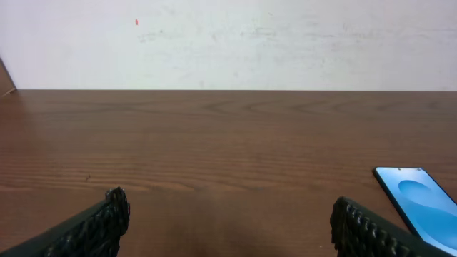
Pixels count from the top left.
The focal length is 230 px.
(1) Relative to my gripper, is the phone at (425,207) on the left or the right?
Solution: right
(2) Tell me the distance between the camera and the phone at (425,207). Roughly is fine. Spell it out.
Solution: twelve inches
